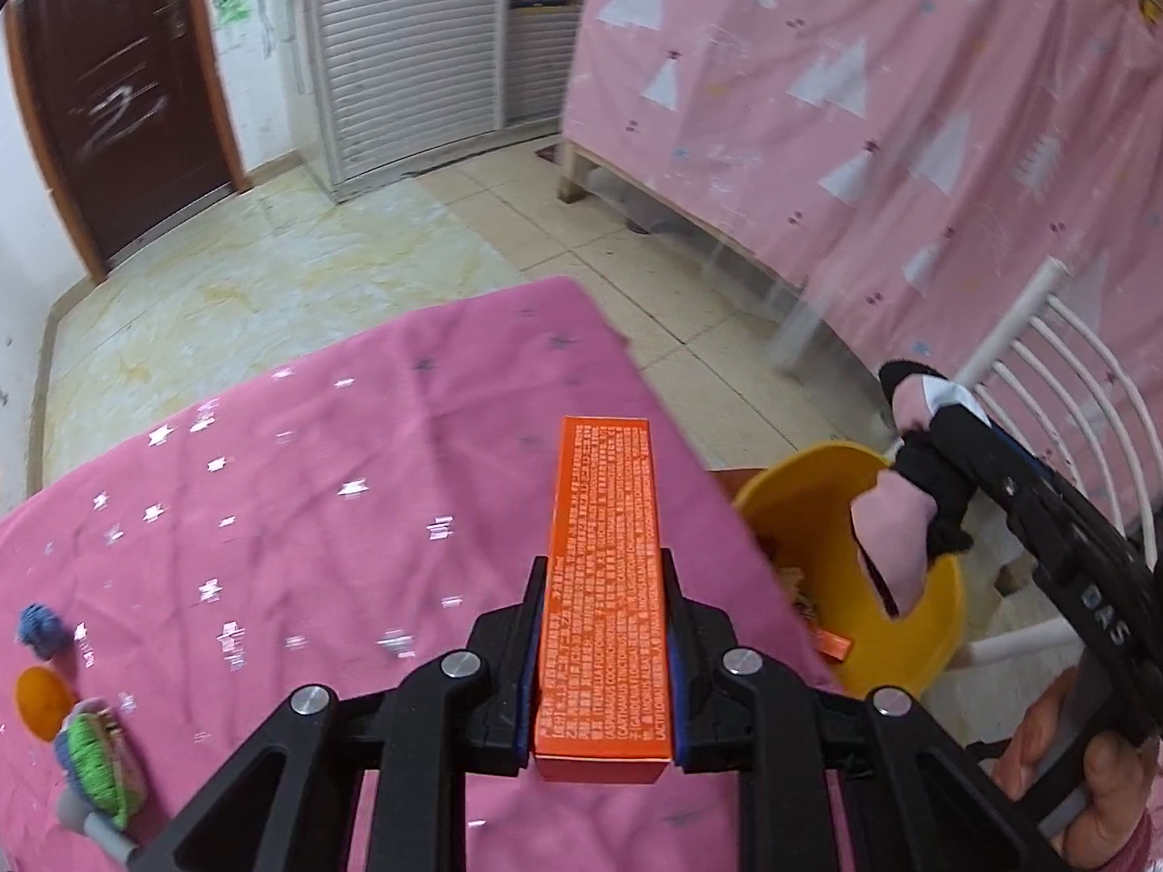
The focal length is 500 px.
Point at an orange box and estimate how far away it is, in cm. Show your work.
Position in the image: (605, 591)
Endpoints: (544, 600), (666, 600)
Size in pixels = 666 - 544 = 122 px
True size ≈ 2.4 cm
Depth = focal length * true size / size in pixels = 500 * 2.4 / 122 = 9.8 cm
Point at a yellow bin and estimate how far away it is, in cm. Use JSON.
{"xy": [931, 624], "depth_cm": 35.2}
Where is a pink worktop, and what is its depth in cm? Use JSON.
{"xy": [274, 480], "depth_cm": 20.9}
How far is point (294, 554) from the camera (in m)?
0.19
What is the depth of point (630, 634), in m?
0.09
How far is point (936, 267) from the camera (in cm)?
84.7
